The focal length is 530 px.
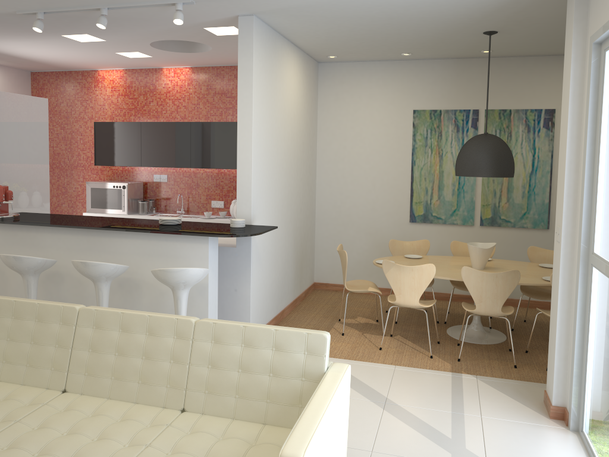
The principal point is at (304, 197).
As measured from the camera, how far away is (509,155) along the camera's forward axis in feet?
17.5

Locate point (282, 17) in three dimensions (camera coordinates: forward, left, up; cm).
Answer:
(502, 21, 171)

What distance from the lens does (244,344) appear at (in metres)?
2.92

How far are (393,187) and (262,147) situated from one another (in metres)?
2.50

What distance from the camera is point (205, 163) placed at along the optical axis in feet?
24.6

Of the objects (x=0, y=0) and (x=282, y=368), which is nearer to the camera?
(x=282, y=368)

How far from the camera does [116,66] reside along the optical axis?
7968 mm

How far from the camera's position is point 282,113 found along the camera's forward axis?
5.84 meters

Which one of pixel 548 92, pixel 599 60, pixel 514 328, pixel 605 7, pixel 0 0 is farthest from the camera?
pixel 548 92

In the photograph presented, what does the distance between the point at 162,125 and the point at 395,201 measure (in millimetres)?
3516

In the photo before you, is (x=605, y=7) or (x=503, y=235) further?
(x=503, y=235)

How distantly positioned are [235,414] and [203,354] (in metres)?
0.37

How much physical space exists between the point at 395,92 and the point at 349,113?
666mm

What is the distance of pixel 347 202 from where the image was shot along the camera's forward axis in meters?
7.33

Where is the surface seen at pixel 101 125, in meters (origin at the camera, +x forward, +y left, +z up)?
(7.91, 3.05, 1.07)

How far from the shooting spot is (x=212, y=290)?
461cm

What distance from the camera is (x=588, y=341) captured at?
3523 millimetres

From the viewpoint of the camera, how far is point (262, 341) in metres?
2.89

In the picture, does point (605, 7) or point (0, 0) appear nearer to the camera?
point (605, 7)

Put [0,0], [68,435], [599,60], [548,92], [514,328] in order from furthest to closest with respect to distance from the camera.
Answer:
[548,92] > [514,328] > [0,0] > [599,60] > [68,435]

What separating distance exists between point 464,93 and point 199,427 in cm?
546

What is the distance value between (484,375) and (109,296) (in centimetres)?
342

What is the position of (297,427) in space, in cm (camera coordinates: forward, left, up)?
(218, 3, -95)
